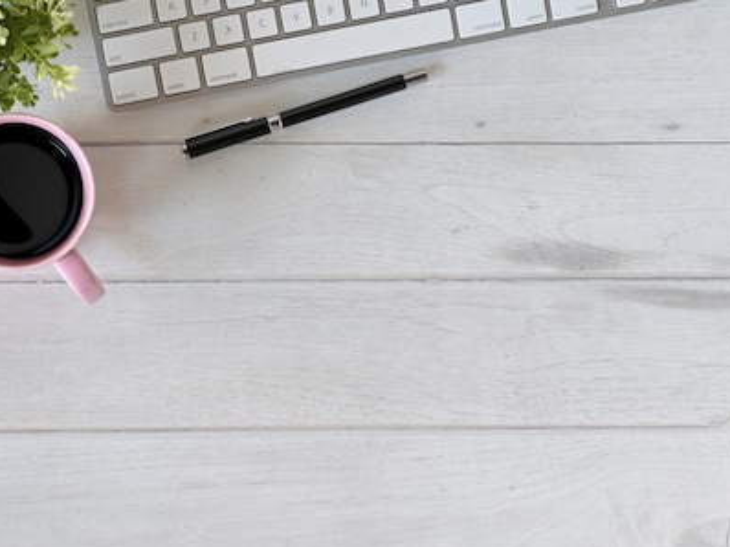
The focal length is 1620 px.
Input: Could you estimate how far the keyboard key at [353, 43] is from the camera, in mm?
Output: The keyboard key at [353, 43] sits about 891 mm away.
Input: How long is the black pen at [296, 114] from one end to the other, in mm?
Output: Approximately 139 mm.
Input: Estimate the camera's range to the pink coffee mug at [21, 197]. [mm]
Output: Around 872 mm.
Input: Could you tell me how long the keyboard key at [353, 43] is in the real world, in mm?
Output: Looks like 110 mm.
